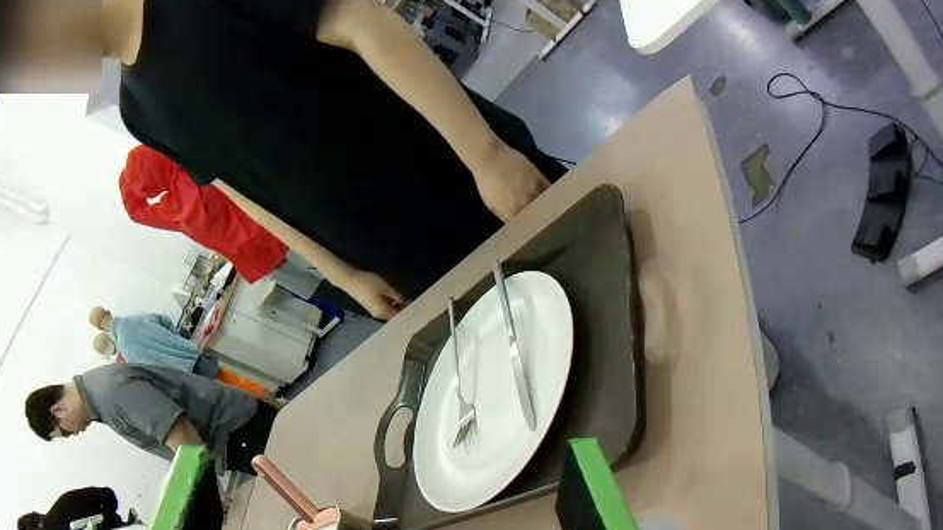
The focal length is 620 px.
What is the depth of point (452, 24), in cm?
437.7
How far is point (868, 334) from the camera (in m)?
1.03
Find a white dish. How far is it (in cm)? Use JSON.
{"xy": [459, 478], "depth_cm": 58.4}
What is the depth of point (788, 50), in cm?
155.1
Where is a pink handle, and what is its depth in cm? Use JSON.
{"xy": [261, 464], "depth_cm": 74.6}
